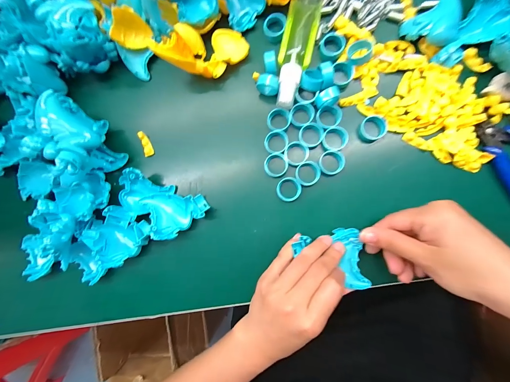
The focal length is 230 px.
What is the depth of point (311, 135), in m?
0.254
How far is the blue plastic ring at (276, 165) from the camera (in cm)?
26.5
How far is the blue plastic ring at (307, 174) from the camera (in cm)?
26.0
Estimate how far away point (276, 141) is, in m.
0.260
